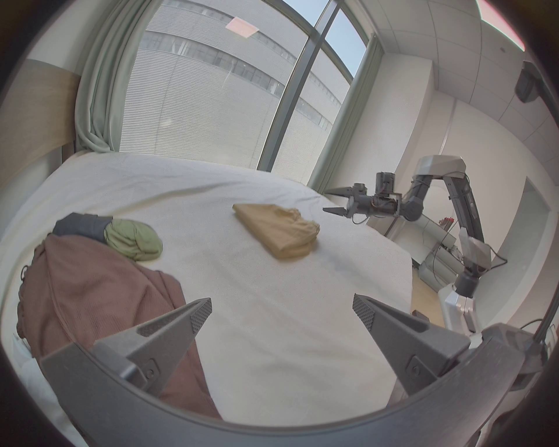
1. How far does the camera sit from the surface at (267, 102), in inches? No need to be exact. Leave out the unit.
47
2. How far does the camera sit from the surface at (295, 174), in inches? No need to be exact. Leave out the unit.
72
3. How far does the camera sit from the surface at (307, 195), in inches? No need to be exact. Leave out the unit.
47
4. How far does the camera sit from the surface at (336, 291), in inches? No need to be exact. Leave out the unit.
14
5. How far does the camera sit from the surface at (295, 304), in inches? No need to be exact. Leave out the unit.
11
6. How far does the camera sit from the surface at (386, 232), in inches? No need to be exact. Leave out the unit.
84
